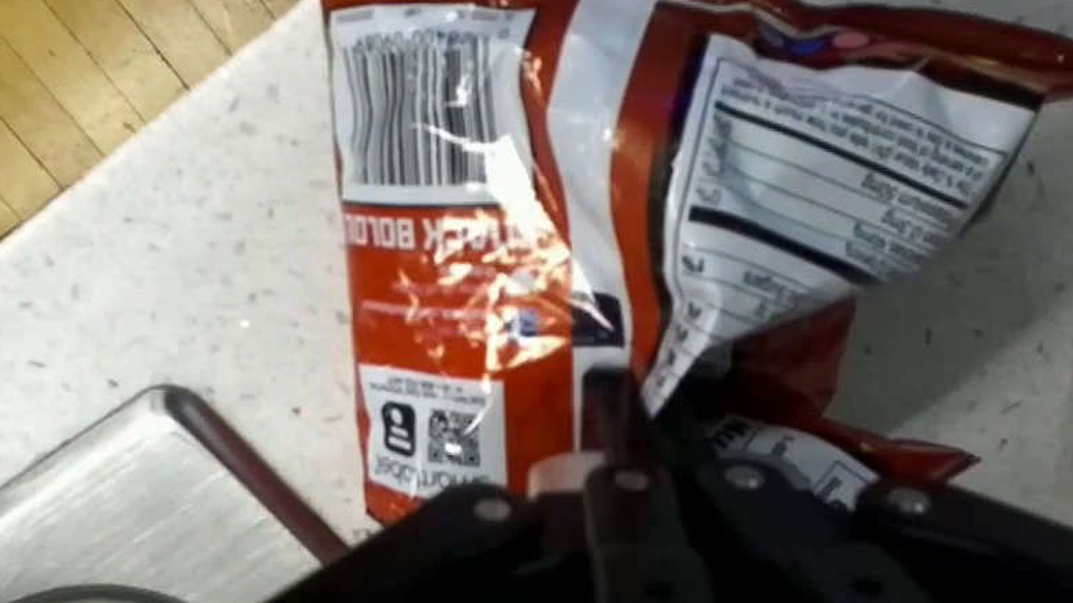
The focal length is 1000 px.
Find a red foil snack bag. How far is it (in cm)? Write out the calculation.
Location: (663, 151)
Edges: (342, 205), (1022, 137)
Span in pixels = √((1022 − 342)² + (205 − 137)²) = 683 px
Physical span ≈ 9.9 cm
Depth = focal length × physical span / span in pixels = 1000 × 9.9 / 683 = 14.5 cm
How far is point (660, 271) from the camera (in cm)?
14.6
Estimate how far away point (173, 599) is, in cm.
23.1
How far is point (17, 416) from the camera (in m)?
0.221
